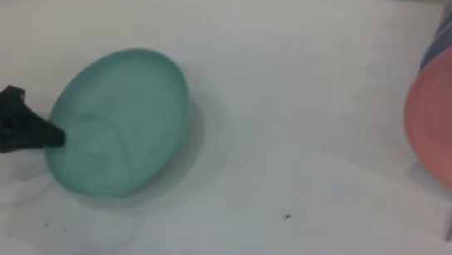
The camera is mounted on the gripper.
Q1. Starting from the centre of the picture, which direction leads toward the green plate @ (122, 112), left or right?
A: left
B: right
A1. A

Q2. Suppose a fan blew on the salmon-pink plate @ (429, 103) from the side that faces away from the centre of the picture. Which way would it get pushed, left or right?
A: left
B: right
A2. A

